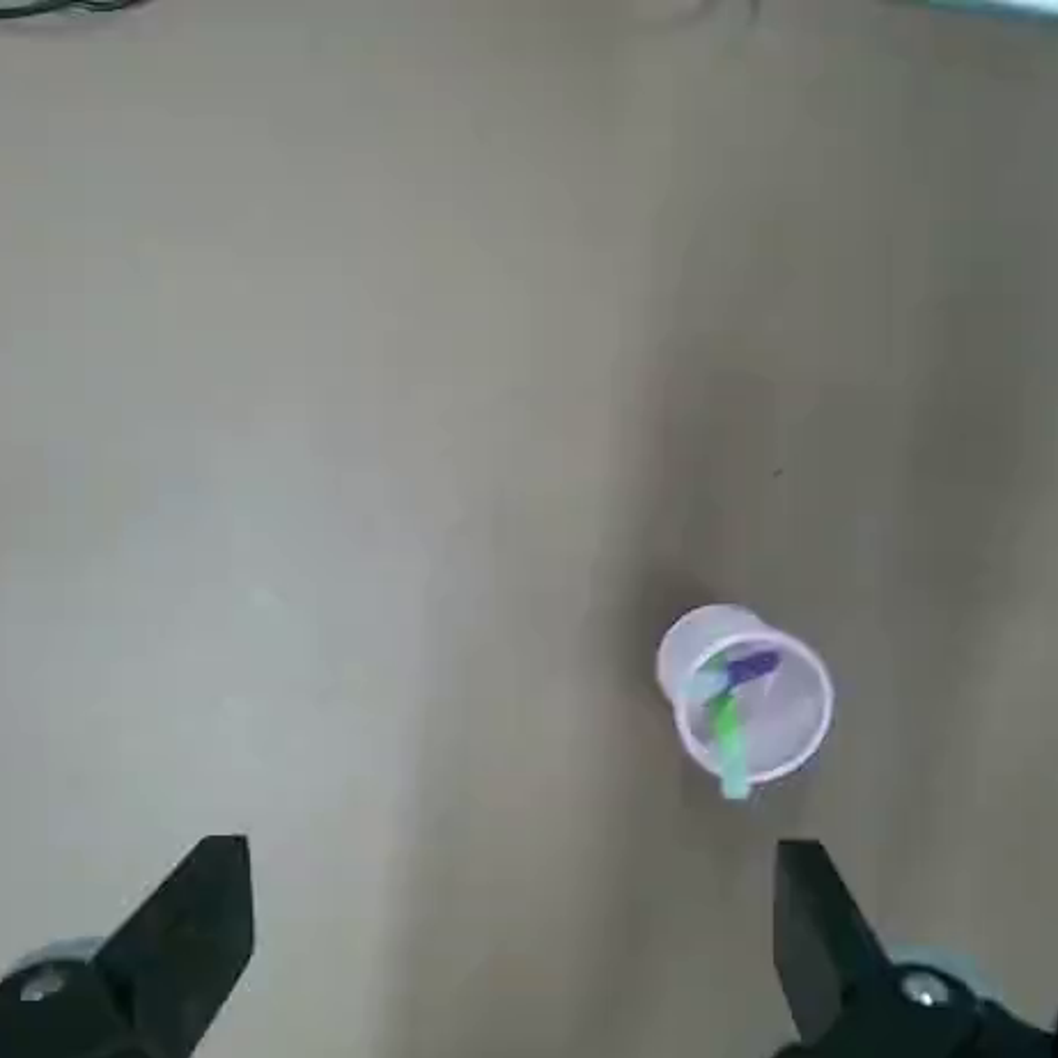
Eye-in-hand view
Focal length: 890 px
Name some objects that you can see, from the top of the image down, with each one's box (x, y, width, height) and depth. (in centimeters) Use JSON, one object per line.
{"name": "white plastic cup", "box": [656, 604, 177, 181], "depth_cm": 55.3}
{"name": "purple marker", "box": [725, 649, 55, 40], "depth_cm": 55.1}
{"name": "green marker", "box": [707, 691, 43, 110], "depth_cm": 53.7}

